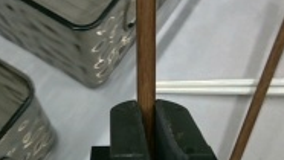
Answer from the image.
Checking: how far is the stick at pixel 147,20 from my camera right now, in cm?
9.3
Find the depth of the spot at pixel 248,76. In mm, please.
244
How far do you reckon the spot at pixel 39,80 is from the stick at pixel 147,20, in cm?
16.1
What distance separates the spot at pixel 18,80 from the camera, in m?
0.153
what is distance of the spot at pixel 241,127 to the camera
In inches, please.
8.9
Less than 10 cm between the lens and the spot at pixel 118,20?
Nope.
